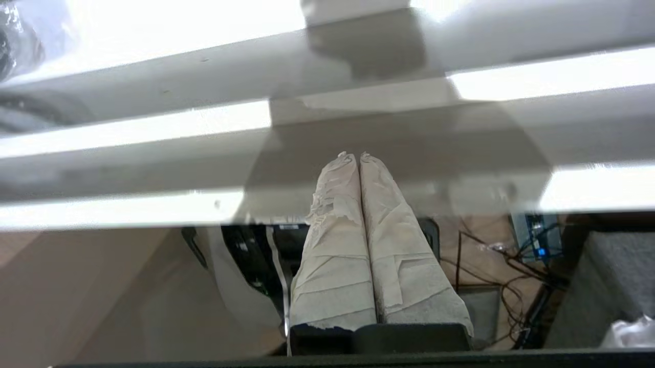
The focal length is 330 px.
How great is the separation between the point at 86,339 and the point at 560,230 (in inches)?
45.61

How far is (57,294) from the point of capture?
2.779 ft

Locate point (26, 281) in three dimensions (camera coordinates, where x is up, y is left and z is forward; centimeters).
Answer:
(-25.8, 81.3, 87.1)

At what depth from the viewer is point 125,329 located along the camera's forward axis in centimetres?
84.3

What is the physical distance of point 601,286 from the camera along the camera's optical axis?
2.188ft

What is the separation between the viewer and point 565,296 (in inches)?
32.02

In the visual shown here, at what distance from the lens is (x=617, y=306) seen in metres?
0.611

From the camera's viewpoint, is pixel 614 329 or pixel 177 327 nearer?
pixel 614 329

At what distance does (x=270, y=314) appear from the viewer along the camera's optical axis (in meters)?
0.811

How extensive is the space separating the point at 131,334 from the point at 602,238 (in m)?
1.139

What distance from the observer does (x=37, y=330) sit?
2.522ft

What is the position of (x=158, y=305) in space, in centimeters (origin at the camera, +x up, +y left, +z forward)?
(-34.5, 49.4, 94.0)

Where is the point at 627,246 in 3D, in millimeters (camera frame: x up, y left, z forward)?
(-124, -610, 665)

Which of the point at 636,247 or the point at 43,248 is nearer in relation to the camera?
the point at 636,247

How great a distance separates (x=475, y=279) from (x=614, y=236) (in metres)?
0.367

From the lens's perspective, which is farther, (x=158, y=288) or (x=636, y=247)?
(x=158, y=288)

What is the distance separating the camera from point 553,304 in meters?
0.943

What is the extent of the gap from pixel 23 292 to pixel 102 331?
256 millimetres

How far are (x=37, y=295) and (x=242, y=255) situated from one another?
58.2 centimetres

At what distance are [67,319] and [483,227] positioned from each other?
106.9cm

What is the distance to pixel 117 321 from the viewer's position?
835 mm
